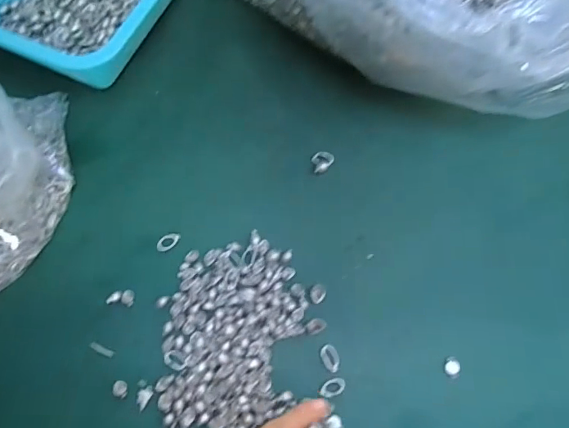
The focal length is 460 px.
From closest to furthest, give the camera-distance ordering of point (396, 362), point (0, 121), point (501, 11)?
point (0, 121)
point (501, 11)
point (396, 362)

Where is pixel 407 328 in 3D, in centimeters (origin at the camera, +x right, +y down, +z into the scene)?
(9.2, 8.8, 37.9)

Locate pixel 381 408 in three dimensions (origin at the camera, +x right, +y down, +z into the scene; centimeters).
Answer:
(6.8, 14.2, 36.0)

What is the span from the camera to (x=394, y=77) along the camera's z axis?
0.38 metres

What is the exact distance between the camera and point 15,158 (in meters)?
0.29

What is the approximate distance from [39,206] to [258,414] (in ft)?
0.72

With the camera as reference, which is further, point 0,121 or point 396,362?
point 396,362

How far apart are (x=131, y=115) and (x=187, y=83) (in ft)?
0.20

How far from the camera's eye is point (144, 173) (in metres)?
0.37

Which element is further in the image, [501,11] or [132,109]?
[132,109]

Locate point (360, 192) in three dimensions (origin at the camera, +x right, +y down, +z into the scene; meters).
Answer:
(0.060, -0.019, 0.393)

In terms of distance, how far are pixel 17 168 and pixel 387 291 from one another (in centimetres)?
29.5

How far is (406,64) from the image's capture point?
36.6 cm

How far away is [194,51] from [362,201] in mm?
206

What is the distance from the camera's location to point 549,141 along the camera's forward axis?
1.327ft

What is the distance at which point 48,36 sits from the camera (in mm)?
389

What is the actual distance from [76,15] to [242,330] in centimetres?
32.3

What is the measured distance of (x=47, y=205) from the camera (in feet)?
1.10

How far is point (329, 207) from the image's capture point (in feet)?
1.28

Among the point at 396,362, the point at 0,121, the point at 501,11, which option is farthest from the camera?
the point at 396,362

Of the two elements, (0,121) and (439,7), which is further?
(439,7)

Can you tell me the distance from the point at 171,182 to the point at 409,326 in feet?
0.73

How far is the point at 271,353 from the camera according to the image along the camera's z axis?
331 millimetres
